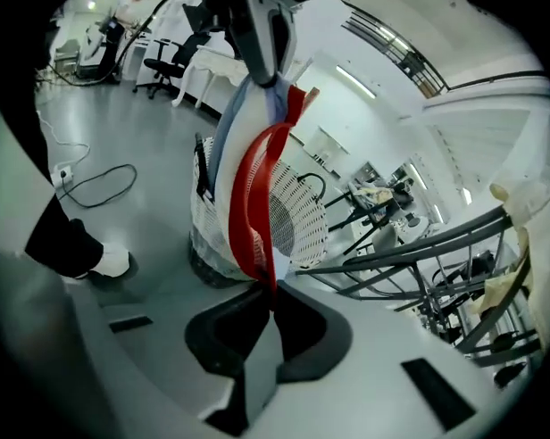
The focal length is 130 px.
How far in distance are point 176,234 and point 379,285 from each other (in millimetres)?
1308

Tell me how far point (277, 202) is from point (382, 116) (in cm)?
443.4

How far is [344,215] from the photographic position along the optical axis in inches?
75.64

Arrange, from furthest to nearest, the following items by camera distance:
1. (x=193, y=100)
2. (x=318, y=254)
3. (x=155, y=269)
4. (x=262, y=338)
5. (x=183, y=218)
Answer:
(x=193, y=100) → (x=183, y=218) → (x=262, y=338) → (x=155, y=269) → (x=318, y=254)

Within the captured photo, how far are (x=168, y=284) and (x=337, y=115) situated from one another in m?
4.56

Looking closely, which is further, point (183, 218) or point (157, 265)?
point (183, 218)

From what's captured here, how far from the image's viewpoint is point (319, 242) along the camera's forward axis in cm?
32.7

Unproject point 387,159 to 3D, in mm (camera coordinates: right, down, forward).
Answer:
(3261, -1732, 3042)

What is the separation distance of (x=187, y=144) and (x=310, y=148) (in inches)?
132.06

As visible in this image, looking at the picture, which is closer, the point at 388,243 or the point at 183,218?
the point at 183,218

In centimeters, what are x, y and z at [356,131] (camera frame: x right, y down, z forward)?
(227.8, -243.7, 300.0)

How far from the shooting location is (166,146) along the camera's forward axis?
0.73m

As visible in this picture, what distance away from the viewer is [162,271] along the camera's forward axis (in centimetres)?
39.1

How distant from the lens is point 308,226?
418 mm

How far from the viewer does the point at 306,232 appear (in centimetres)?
40.7

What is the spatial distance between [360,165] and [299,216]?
13.547 ft

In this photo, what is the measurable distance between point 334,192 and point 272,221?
2260 millimetres

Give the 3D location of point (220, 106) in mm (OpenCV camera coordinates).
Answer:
(-713, -1451, 1355)

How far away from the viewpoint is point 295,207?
505 millimetres

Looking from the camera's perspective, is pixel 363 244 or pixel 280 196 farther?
pixel 363 244

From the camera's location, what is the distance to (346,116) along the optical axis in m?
2.89

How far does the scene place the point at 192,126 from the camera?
1062mm

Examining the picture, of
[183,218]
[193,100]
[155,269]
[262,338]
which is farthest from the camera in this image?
[193,100]
